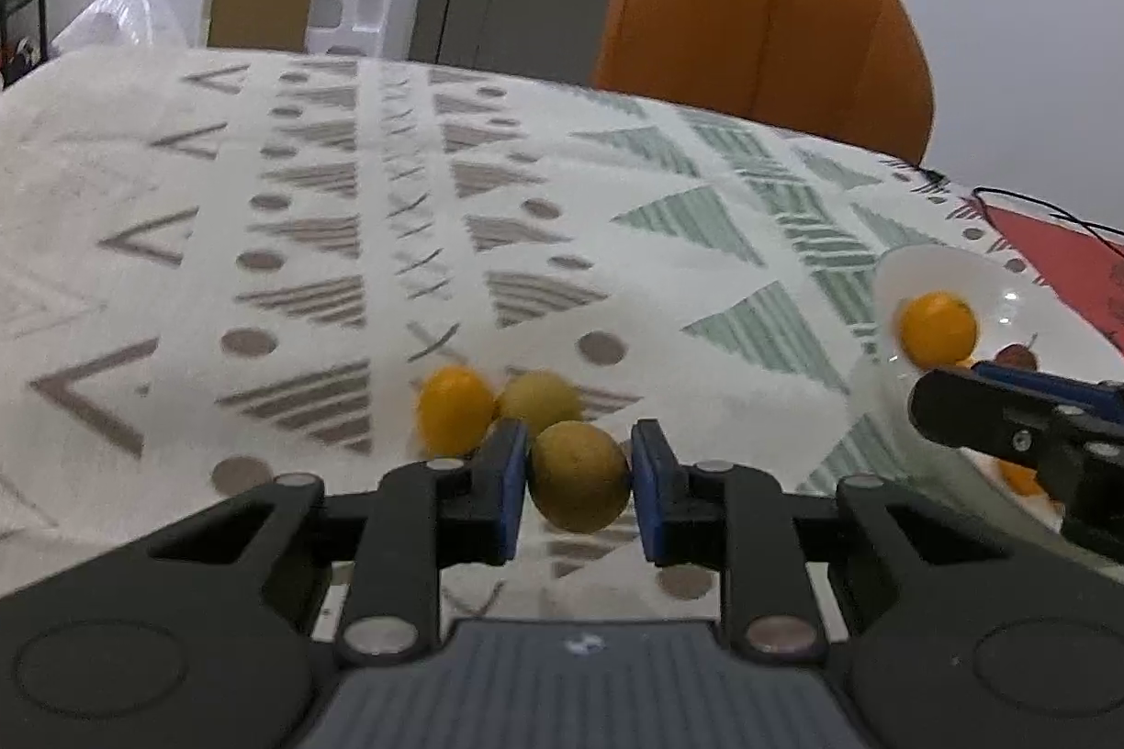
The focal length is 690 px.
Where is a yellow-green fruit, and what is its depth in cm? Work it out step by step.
Location: (580, 474)
Edges: (579, 422), (579, 532)
Size in the image = 532 - 422 = 110 px
Real size ~ 2.2 cm
Distance from the camera = focal length * real size / size in the image = 690 * 2.2 / 110 = 13.8 cm
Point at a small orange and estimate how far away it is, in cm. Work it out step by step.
Location: (453, 408)
Edges: (416, 411), (495, 411)
Size in the image = 495 - 416 = 79 px
Real size ~ 2.4 cm
Distance from the camera = focal length * real size / size in the image = 690 * 2.4 / 79 = 21.0 cm
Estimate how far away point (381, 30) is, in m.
1.51
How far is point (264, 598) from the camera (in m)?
0.06
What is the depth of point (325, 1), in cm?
143.1
